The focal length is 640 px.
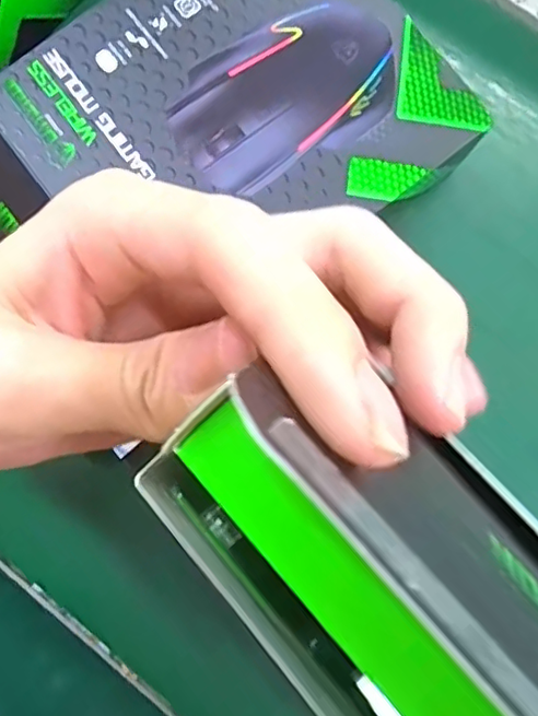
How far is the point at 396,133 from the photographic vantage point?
0.285 meters

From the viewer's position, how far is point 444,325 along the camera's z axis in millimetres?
118

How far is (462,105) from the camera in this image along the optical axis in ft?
0.955

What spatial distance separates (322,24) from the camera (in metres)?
0.284

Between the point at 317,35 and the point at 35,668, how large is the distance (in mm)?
313

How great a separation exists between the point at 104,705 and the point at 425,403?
250mm

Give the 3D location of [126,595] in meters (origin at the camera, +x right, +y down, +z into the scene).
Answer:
(-0.069, 0.113, 0.308)

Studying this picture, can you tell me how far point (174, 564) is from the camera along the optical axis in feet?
1.024

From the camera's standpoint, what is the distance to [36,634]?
0.291m

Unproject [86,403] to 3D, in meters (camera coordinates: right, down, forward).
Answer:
(-0.036, 0.009, 0.122)

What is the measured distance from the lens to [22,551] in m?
0.302

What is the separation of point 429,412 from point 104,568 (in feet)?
0.785

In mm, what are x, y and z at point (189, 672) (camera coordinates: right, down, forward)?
(-38, 145, 304)

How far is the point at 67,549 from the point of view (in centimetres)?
30.5

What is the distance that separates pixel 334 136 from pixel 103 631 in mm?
252

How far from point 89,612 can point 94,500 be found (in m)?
0.051

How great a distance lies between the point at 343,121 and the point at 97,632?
0.262 meters

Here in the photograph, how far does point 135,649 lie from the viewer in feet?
0.997
